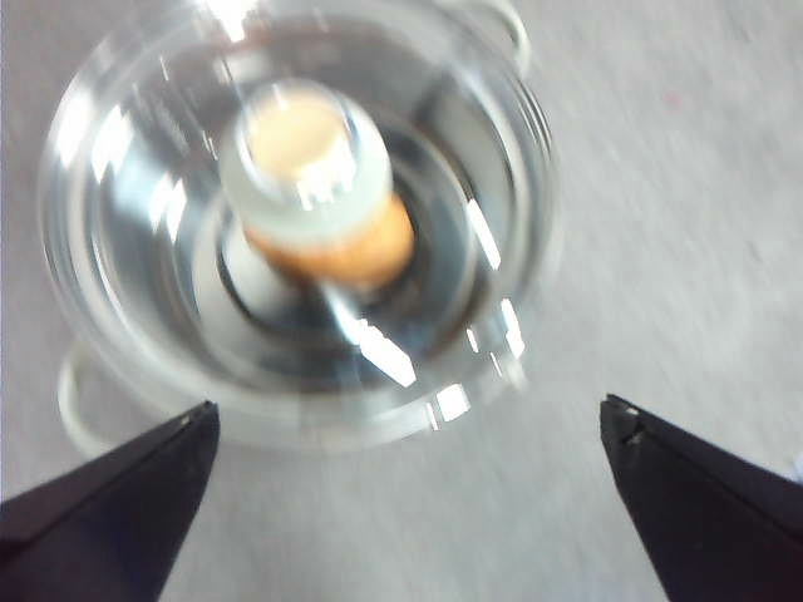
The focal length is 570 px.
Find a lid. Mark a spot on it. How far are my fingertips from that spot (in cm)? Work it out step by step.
Where the fingertips would meet: pixel (410, 416), depth ≈ 13.3 cm
Lid: pixel (305, 363), depth ≈ 35.5 cm
Ahead = object depth - fingertip depth = 35.5 - 13.3 = 22.2 cm
Right of the fingertips ≈ -6.6 cm
Down from the fingertips ≈ 1.1 cm
Distance = sqrt(ahead^2 + right^2 + down^2) = sqrt(22.2^2 + (-6.6)^2 + 1.1^2) = 23.2 cm
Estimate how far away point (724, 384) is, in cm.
41.6
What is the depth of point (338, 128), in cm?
22.1
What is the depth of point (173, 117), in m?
0.301
